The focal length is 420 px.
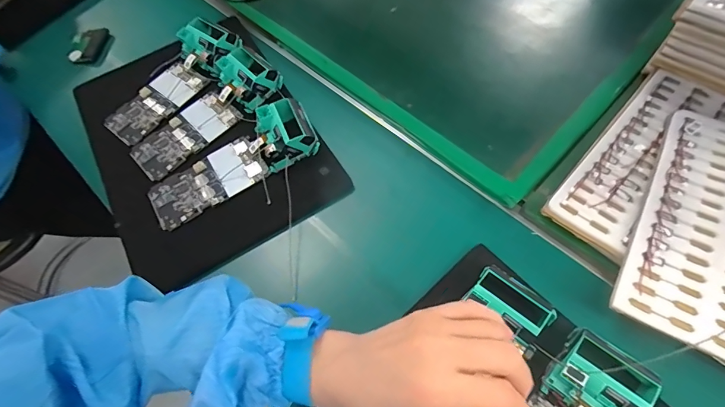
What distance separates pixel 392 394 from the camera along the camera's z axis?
250 mm

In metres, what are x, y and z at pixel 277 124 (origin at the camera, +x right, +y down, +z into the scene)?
(-0.095, -0.088, 0.461)

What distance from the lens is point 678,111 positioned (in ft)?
1.413

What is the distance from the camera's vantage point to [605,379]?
322 mm

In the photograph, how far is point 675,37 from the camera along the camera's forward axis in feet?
1.473

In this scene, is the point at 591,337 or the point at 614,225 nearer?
the point at 591,337

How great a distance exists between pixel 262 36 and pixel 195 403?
489 millimetres

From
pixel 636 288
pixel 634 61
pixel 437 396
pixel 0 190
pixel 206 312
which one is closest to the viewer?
pixel 437 396

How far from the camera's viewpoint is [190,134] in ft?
1.641

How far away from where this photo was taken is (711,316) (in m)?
0.334

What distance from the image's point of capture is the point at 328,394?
10.82 inches

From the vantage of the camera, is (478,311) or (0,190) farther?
(0,190)

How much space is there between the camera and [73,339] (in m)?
0.295

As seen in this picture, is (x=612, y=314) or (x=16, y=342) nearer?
(x=16, y=342)

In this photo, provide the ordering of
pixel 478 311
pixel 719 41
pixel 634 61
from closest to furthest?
pixel 478 311 < pixel 719 41 < pixel 634 61

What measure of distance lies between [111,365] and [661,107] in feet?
1.852

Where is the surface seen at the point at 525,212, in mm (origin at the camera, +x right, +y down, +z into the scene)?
(167, 9, 427)

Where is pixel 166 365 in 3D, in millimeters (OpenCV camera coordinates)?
(-138, 114, 291)

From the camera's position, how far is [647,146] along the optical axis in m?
0.426

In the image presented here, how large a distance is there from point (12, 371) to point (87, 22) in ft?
1.819

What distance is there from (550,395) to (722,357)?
0.131 m

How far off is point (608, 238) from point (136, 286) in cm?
42.1

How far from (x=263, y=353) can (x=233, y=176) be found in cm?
24.6
